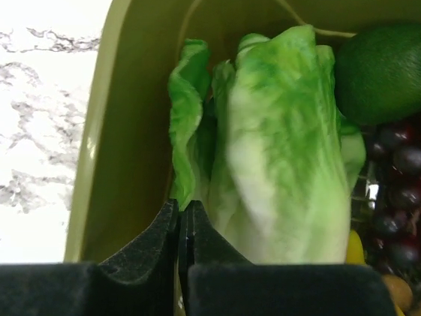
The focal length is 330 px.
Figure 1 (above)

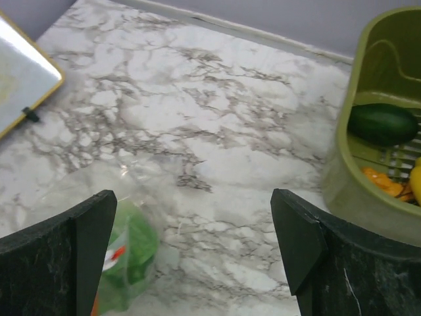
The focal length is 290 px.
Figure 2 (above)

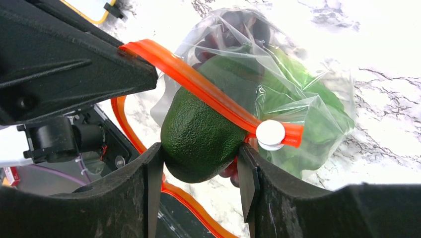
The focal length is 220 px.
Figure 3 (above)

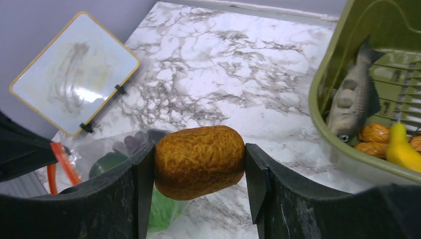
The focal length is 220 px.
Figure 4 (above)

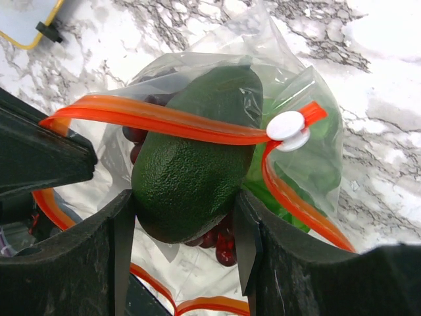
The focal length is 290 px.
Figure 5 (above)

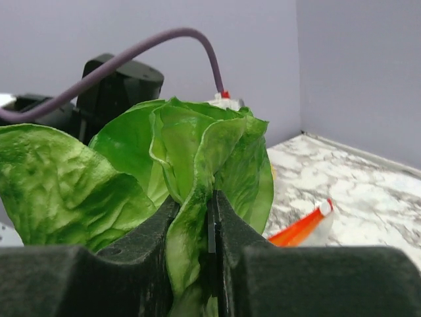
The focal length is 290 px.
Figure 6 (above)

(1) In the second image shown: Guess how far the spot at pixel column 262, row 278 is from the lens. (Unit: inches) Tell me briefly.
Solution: Somewhere near 15.5 inches.
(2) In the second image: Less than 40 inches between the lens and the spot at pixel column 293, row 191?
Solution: yes
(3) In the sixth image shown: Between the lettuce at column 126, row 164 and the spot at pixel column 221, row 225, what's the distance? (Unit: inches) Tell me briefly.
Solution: Straight line: 3.3 inches.
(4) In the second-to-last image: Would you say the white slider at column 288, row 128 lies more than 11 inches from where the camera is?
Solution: no
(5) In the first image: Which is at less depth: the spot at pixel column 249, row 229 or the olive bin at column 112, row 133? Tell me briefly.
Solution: The olive bin at column 112, row 133.
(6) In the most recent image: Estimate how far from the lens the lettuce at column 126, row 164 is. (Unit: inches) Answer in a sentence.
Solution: It's 6.2 inches away.
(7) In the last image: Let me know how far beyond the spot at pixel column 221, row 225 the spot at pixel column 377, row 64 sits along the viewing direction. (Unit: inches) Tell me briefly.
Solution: 22.2 inches.
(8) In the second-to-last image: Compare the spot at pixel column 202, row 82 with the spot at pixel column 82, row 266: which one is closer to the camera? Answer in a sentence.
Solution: The spot at pixel column 82, row 266 is closer to the camera.
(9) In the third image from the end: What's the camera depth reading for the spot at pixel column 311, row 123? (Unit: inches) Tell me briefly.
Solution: Depth: 15.9 inches.
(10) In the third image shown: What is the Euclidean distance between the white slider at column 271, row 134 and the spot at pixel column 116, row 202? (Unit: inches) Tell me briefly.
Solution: About 3.4 inches, straight-line.
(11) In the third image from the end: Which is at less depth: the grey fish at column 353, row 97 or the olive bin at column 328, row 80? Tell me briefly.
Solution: The olive bin, by the look of it.
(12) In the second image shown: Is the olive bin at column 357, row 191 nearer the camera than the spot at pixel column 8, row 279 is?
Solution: no
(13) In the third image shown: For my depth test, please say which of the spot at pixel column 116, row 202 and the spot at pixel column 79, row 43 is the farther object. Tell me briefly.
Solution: The spot at pixel column 79, row 43, I'd say.
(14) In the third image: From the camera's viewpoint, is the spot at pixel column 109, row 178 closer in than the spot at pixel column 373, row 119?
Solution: yes
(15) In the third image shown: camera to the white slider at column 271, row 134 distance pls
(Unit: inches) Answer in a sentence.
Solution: I'd estimate 4.8 inches.
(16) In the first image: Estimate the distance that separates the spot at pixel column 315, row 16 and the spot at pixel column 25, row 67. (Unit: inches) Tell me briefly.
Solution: Estimated: 10.8 inches.
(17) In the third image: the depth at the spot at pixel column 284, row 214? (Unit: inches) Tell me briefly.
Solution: About 2.4 inches from the camera.
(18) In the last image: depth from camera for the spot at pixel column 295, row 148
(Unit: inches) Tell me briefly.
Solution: 33.0 inches or so.
